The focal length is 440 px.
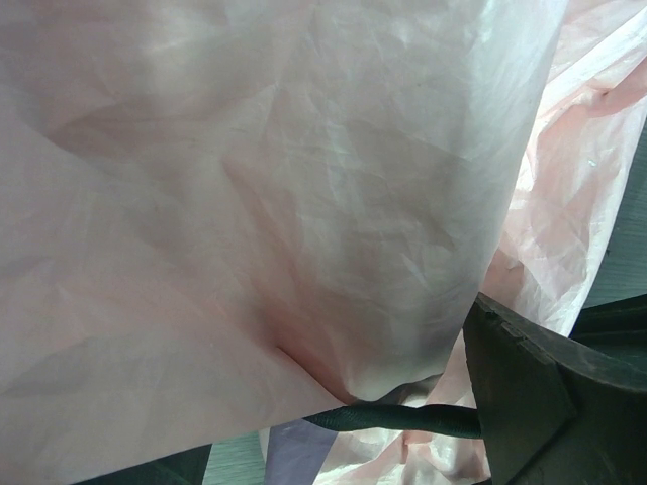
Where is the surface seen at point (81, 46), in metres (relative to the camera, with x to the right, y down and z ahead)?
(-0.059, -0.048, 0.111)

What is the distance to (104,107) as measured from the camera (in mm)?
115

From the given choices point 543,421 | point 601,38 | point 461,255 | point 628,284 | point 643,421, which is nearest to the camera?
point 643,421

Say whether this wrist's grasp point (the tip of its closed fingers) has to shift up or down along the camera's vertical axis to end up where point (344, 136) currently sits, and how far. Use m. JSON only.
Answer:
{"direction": "up", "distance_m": 0.042}

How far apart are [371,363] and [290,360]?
0.92 inches

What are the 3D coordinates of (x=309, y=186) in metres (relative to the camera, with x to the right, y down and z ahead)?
(-0.003, -0.013, 0.100)

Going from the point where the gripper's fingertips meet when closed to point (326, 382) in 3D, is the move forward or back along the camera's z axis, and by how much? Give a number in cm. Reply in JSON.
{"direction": "back", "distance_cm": 3.2}

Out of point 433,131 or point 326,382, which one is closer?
point 433,131

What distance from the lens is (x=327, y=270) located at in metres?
0.104

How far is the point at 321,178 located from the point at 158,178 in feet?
0.163

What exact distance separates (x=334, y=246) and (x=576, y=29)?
0.099 metres

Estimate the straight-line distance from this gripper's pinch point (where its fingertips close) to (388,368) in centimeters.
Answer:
4.1

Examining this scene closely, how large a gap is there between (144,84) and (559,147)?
0.409 feet

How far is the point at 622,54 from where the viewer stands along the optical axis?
12.9 cm

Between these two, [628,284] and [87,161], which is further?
[628,284]

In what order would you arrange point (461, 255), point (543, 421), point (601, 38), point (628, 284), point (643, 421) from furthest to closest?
1. point (628, 284)
2. point (601, 38)
3. point (461, 255)
4. point (543, 421)
5. point (643, 421)

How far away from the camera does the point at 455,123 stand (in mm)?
92

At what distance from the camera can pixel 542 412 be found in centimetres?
8.0

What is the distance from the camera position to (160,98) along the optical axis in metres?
0.115

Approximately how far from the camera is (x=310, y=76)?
0.317 ft

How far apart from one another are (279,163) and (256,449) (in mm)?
137

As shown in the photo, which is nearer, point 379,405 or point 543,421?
point 543,421

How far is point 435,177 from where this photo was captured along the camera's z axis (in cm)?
9.5

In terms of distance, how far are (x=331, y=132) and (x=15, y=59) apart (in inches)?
3.08

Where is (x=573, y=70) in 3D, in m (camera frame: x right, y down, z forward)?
(0.077, -0.053, 0.129)

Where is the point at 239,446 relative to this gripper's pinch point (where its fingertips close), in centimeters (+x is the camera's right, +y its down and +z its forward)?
(-4.3, 6.6, 3.4)

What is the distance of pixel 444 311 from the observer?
4.26 inches
